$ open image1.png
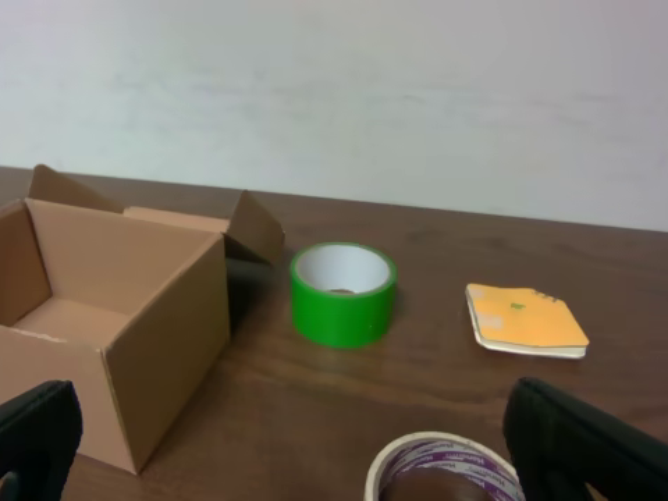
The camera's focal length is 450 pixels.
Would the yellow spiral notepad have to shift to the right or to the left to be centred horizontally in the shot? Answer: Left.
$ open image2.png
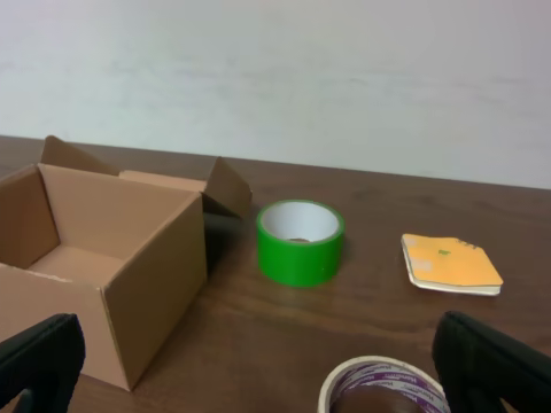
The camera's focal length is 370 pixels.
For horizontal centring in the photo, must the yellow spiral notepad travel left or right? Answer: Left.
